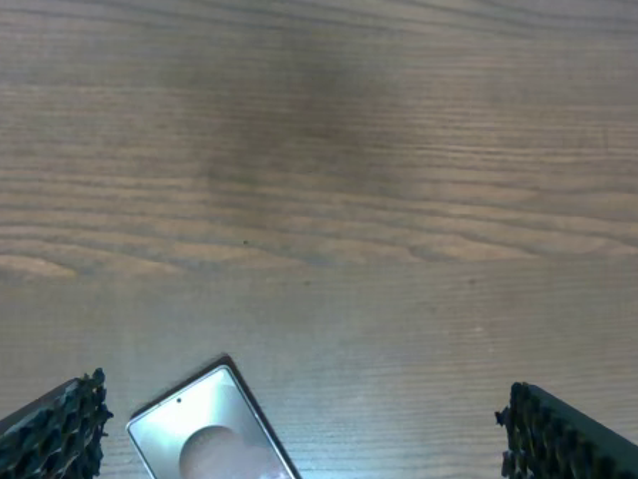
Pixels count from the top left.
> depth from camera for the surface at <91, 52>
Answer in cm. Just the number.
35.0
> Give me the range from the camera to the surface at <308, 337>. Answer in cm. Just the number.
33.2
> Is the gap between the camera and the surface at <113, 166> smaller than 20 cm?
no
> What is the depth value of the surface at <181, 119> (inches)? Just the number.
13.7
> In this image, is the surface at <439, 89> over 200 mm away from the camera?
yes
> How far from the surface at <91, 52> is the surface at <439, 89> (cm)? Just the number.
27.4
